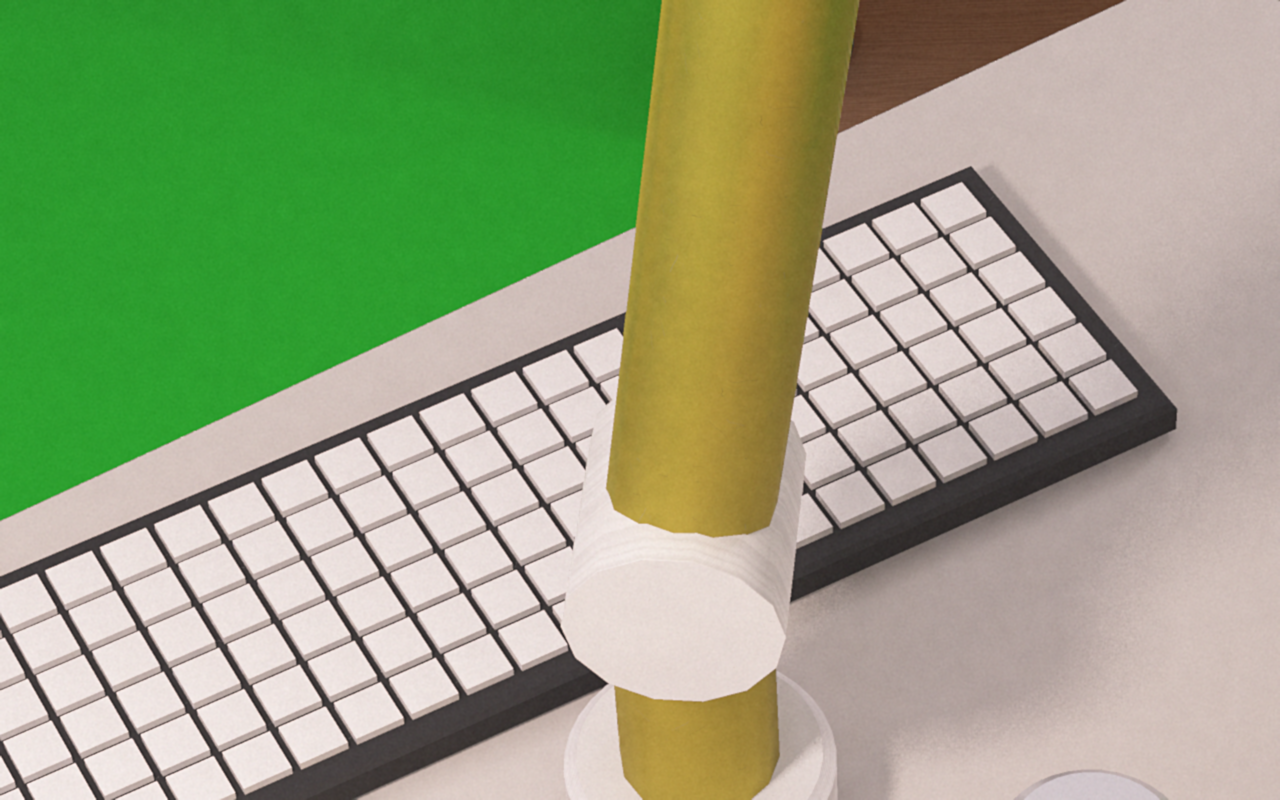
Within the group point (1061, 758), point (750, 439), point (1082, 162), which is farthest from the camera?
point (1082, 162)

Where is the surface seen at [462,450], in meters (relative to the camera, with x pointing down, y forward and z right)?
(0.016, 1.412, -0.058)

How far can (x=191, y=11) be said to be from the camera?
8.906 feet

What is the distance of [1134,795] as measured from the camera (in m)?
1.161

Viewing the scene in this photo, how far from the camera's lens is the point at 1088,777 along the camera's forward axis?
3.826 ft

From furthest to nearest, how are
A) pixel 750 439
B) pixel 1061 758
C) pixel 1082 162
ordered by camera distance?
1. pixel 1082 162
2. pixel 1061 758
3. pixel 750 439

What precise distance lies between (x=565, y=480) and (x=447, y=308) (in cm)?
113.8

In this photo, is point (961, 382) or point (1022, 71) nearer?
point (961, 382)

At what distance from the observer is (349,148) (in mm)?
2626

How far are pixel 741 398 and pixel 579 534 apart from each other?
87mm

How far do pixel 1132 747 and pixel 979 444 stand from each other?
0.122m

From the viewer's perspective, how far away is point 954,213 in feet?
4.831

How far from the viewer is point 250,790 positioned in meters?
1.327

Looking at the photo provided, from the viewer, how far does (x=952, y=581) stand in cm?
138.7

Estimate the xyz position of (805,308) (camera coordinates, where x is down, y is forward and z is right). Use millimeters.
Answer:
(-24, 1143, 43)

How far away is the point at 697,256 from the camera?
43.68 inches

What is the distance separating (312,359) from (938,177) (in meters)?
1.046

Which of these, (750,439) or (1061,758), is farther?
(1061,758)

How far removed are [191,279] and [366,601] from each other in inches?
47.57

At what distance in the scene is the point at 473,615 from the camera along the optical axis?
1366 millimetres

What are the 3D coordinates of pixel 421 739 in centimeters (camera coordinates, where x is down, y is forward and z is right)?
(10.4, 133.8, -6.7)

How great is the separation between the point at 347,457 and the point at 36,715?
13.7 centimetres
